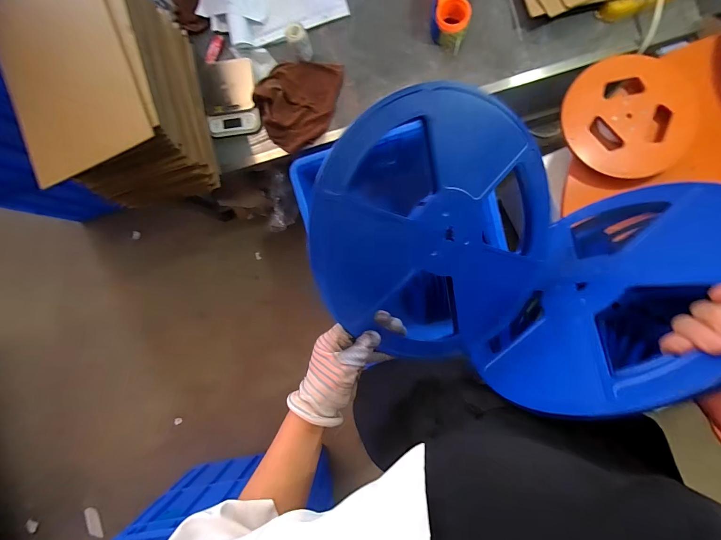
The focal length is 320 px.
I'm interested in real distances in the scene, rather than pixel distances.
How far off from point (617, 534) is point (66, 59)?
4.134 feet

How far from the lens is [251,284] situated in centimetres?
158.1

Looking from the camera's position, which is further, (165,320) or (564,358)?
(165,320)

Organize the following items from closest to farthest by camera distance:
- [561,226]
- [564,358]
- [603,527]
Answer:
[603,527] < [564,358] < [561,226]

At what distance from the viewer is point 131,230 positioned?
4.434ft

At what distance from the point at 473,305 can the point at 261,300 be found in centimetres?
138.4

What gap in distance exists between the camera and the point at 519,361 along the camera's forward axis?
15.27 inches

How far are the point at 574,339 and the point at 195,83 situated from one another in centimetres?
103.3

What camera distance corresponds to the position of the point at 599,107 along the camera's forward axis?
723 mm

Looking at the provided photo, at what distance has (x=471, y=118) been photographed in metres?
0.37

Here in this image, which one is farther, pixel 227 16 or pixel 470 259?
pixel 227 16

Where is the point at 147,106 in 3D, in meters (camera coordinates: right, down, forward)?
(-0.410, -0.316, 0.616)

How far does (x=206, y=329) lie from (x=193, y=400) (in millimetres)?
356

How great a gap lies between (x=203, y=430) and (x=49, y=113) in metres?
1.41

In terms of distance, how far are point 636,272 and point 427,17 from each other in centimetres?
84.7

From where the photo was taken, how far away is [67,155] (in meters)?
0.80

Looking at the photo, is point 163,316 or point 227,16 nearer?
point 227,16

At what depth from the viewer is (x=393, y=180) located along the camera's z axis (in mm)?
354

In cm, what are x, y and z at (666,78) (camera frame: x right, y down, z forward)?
(67.4, -42.3, 70.5)

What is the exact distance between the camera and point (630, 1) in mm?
775

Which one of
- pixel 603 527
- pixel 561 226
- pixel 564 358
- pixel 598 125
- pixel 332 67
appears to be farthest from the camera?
pixel 332 67

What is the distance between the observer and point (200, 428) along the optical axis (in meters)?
1.55

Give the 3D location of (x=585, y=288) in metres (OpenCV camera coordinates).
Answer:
(0.270, 0.022, 0.383)
